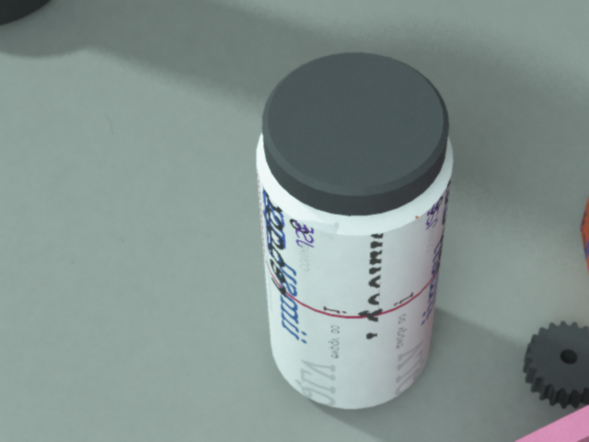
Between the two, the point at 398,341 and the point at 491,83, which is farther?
the point at 491,83

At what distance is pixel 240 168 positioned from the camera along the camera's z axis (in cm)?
58.8

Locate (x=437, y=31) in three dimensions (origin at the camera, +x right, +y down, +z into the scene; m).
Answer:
(0.073, -0.097, 0.637)

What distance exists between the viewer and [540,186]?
57.8cm

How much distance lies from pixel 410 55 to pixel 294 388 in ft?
0.655

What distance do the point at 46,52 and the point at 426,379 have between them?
26.3 centimetres

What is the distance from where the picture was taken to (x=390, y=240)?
1.354 ft

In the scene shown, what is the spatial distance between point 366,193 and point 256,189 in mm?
192

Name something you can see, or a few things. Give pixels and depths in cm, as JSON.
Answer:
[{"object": "jar", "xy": [352, 225], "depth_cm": 40.6}]

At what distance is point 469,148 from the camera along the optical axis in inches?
23.31

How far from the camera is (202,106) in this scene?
2.007ft

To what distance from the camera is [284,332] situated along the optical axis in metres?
0.483

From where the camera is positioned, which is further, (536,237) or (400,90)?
(536,237)

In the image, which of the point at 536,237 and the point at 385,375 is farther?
the point at 536,237

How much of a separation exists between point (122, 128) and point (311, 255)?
0.210 metres

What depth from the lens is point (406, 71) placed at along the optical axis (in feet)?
1.382

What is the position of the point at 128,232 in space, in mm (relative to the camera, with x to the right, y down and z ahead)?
(-76, 5, 569)

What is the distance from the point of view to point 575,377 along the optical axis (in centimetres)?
50.5
